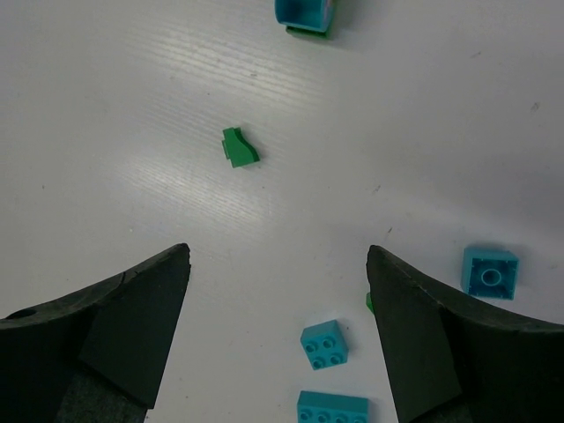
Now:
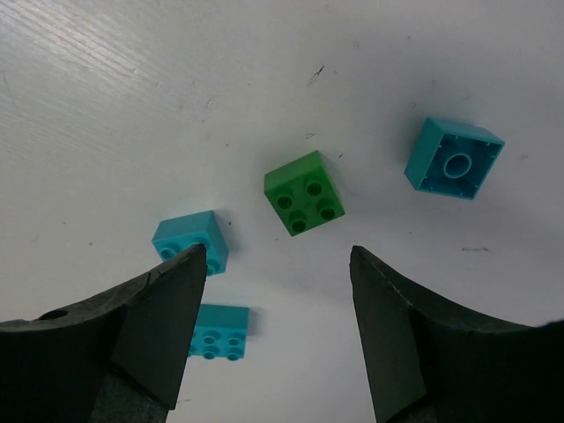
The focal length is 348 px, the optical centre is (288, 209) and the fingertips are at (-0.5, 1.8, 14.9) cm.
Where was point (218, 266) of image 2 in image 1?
[342, 359]
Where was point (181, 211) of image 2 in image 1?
[316, 321]
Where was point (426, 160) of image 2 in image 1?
[468, 274]
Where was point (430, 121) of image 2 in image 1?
[467, 249]
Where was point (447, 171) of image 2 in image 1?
[484, 281]
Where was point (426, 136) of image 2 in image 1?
[466, 258]
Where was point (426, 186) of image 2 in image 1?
[473, 292]
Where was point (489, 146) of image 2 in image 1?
[508, 263]
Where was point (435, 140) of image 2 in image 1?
[469, 261]
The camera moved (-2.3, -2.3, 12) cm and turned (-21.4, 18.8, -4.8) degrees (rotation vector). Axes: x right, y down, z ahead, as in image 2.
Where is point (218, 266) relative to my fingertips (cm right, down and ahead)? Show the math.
In image 1: (342, 359)
Lens distortion: small
Corrected for the turn = (342, 359) rotated by (21.4, -18.8, 4.8) degrees = (219, 219)
Shift in y = 219 - 266 = -47 px
Pixels from centre = 219 - 209 = 10 px
Depth = (focal length × move down - pixels from centre × move ahead) / shift = (348 × (-2.3) - 10 × 12) / (-47) = (-800.4 - 120) / (-47) = -920.4 / (-47) = 19.6 cm
Right of the camera = (x - centre x) × depth / focal length = (218 - 288) × 19.6 / 348 = -3.9 cm
Down from the camera = (y - centre y) × depth / focal length = (266 - 209) × 19.6 / 348 = 3.2 cm
Offset = (right, down, depth) - fingertips = (-3.9, 3.2, 19.6) - (-0.5, 1.8, 14.9) = (-3.4, 1.4, 4.7) cm
Between the fingers? no
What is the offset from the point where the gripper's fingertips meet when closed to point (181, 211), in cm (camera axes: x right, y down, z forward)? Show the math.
In image 1: (316, 321)
Lens distortion: small
Corrected for the turn = (316, 321) rotated by (21.4, -18.8, 4.8) degrees = (196, 185)
Shift in y = 185 - 211 = -26 px
Pixels from centre = 185 - 209 = -24 px
Depth = (focal length × move down - pixels from centre × move ahead) / shift = (348 × (-2.3) - (-24) × 12) / (-26) = (-800.4 - (-288)) / (-26) = -512.4 / (-26) = 19.7 cm
Right of the camera = (x - centre x) × depth / focal length = (181 - 288) × 19.7 / 348 = -6.1 cm
Down from the camera = (y - centre y) × depth / focal length = (211 - 209) × 19.7 / 348 = 0.1 cm
Offset = (right, down, depth) - fingertips = (-6.1, 0.1, 19.7) - (-0.5, 1.8, 14.9) = (-5.6, -1.7, 4.8) cm
Between the fingers? no
